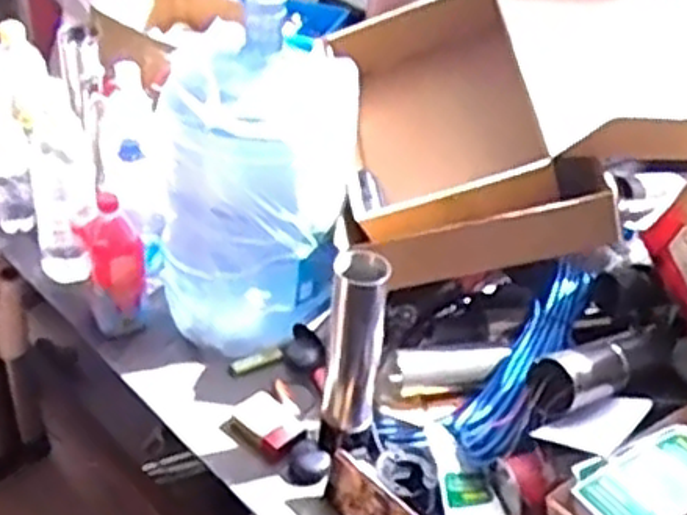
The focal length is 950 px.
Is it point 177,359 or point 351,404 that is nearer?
point 351,404

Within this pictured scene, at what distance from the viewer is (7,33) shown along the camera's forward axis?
160.0 centimetres

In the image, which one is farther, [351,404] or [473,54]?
[473,54]

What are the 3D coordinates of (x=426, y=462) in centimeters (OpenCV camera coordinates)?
(10.1, 25.0, 115.4)

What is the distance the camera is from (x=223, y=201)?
1297 mm

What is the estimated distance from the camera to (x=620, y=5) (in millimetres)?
1540

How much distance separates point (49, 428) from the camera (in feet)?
6.486

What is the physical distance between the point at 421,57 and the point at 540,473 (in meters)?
0.719

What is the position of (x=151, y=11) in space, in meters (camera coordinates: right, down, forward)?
(-0.441, -0.562, 2.160)

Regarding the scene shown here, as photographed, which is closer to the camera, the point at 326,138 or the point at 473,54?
the point at 326,138

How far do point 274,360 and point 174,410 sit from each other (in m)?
0.176

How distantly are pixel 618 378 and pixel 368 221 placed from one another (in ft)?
1.301

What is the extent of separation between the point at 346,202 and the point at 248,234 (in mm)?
146

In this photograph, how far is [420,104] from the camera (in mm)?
1571

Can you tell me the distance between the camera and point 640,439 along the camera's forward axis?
111.7 centimetres

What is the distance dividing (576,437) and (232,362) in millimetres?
501

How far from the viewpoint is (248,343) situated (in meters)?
1.366

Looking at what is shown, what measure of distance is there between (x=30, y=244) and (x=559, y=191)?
0.871m

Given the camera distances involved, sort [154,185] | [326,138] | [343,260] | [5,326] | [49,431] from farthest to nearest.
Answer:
1. [49,431]
2. [5,326]
3. [154,185]
4. [326,138]
5. [343,260]

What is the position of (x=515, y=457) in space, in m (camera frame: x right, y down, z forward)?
(0.208, 0.242, 1.146)

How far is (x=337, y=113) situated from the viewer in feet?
4.284

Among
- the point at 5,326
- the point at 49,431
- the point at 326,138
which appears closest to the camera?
the point at 326,138

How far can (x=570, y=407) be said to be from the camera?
1180 mm
